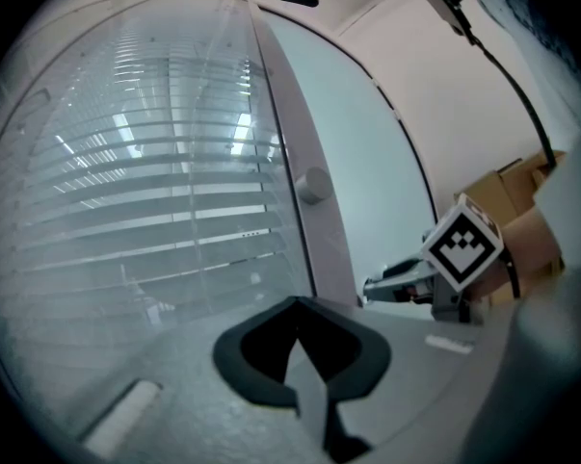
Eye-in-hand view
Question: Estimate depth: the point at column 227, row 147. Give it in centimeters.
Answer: 11.8cm

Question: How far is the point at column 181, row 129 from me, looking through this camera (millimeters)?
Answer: 105mm

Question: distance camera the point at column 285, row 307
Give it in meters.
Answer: 0.090m

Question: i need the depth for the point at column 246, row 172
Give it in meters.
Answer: 0.123m

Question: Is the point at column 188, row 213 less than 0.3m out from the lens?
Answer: yes

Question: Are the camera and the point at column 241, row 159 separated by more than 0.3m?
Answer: no

